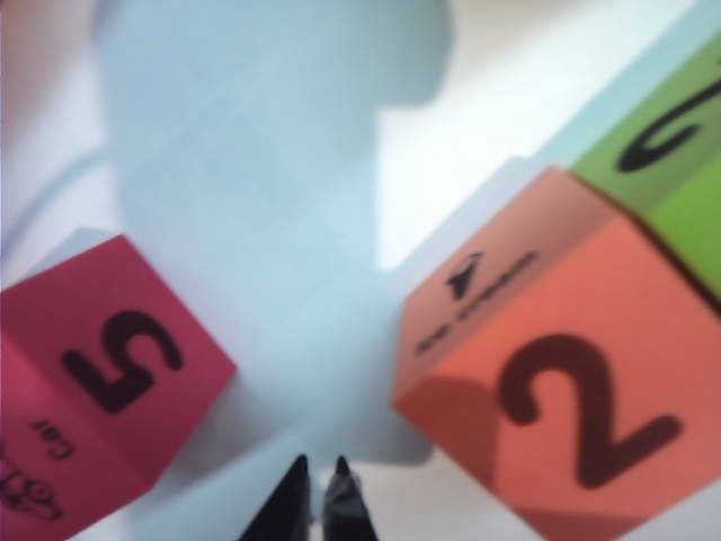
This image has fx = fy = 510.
Input: Farther one, point (377,319) or point (535,265)?
Output: Point (377,319).
Input: Which has the larger distance to the camera, point (510,496) or point (142,329)?
Output: Point (142,329).
Input: From where this photo was taken, how far away is point (674,435)? Report lengths in centimeters.
Output: 8.9 cm.
Input: the depth at point (116,266)? Report lengths in centimeters.
Output: 13.4 cm.
